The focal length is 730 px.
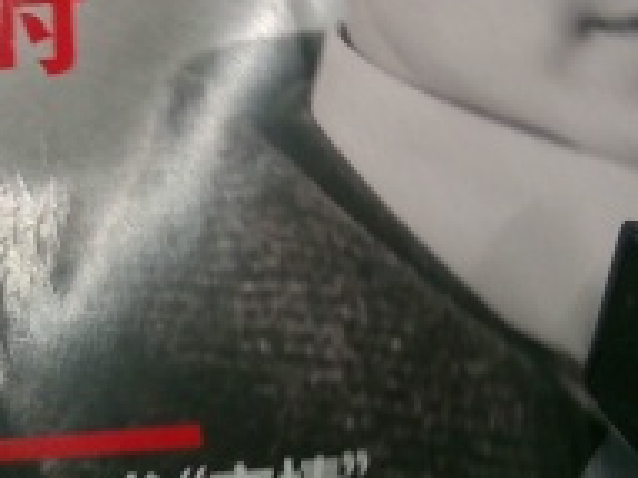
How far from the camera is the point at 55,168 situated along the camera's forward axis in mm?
92

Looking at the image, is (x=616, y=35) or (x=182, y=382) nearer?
(x=182, y=382)

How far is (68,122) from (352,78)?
0.133 ft

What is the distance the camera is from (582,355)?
0.334ft

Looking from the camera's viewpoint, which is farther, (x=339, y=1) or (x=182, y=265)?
(x=339, y=1)

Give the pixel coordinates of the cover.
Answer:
(182, 409)

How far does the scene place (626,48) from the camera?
0.379ft

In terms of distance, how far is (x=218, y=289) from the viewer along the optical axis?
9.1cm

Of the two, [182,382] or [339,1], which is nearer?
[182,382]

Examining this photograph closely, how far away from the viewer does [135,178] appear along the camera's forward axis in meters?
0.094

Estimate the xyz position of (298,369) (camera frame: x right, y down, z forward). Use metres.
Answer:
(-0.003, 0.016, 0.092)

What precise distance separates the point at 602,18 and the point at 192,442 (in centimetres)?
8.6

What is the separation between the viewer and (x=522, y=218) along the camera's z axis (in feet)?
0.342

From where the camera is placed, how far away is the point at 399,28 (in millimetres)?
111

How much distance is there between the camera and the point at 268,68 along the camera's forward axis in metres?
0.104

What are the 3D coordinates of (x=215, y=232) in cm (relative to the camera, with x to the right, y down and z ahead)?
(-1.4, -0.1, 9.3)

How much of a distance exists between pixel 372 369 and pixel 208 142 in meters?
0.037

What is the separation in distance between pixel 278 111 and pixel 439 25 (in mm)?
29
